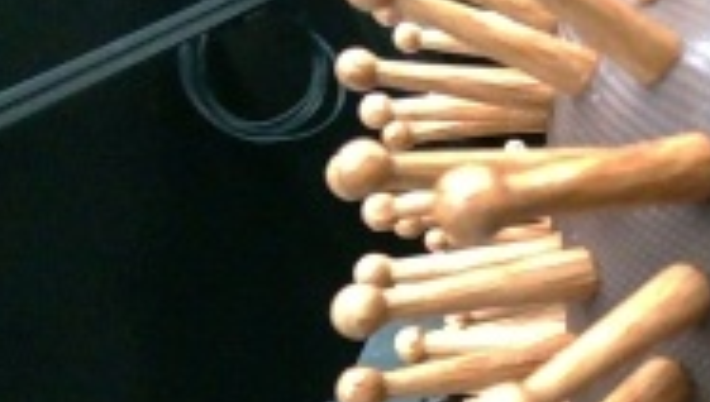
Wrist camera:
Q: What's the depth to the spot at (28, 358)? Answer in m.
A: It's about 1.206 m away.
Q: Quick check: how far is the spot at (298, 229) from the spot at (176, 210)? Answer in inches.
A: I'd say 8.0 in.
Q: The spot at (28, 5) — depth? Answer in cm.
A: About 122.2 cm.
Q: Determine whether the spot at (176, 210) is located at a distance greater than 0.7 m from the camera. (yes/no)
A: Yes.
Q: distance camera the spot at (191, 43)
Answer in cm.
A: 137.2 cm, roughly.
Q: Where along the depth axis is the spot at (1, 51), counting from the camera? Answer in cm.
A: I'd estimate 120.2 cm.
